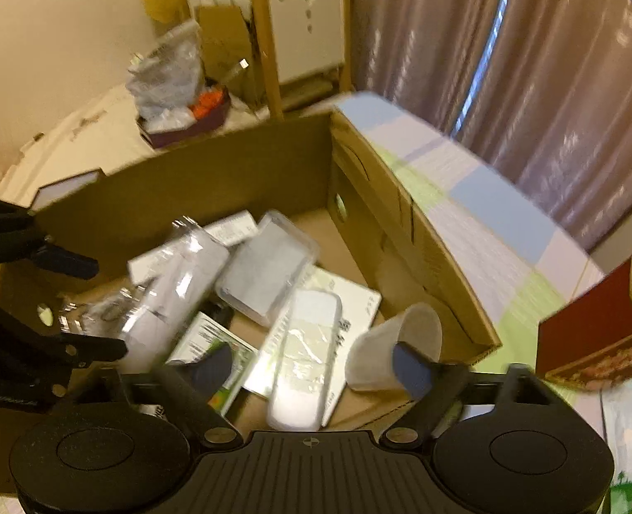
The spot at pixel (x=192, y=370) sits 91 mm from the camera.
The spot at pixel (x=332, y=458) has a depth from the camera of 50 mm.
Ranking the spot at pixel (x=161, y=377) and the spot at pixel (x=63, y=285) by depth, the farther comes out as the spot at pixel (x=63, y=285).
